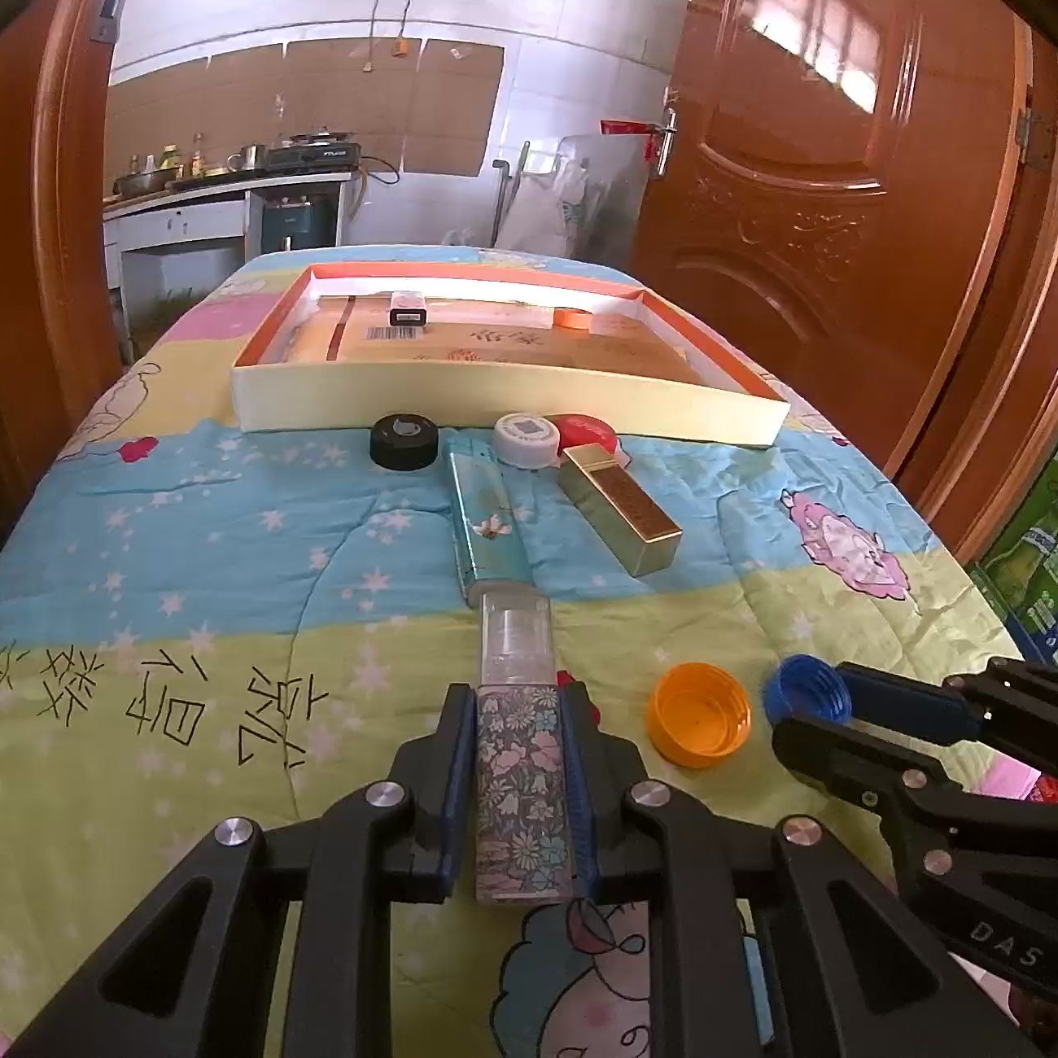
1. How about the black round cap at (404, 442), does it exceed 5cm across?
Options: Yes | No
No
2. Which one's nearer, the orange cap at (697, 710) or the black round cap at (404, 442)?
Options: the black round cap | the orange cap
the orange cap
